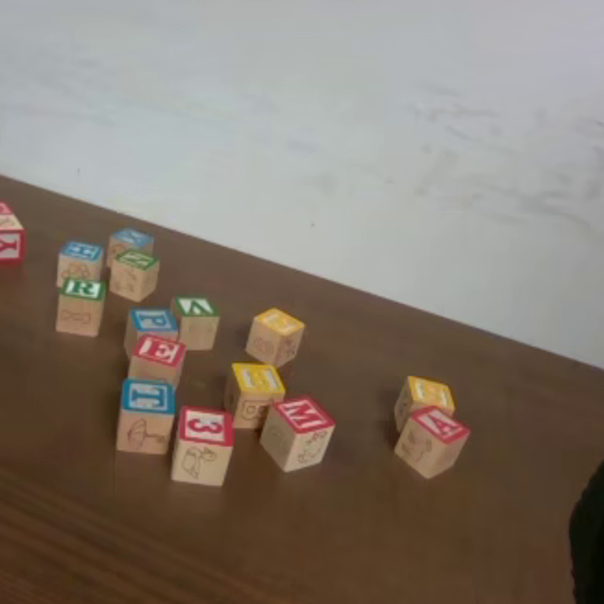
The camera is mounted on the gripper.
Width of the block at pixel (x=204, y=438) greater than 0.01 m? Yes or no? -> yes
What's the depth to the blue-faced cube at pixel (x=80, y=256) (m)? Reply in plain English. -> Somewhere near 0.486 m.
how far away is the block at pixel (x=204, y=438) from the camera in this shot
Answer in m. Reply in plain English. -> I'd estimate 0.329 m.
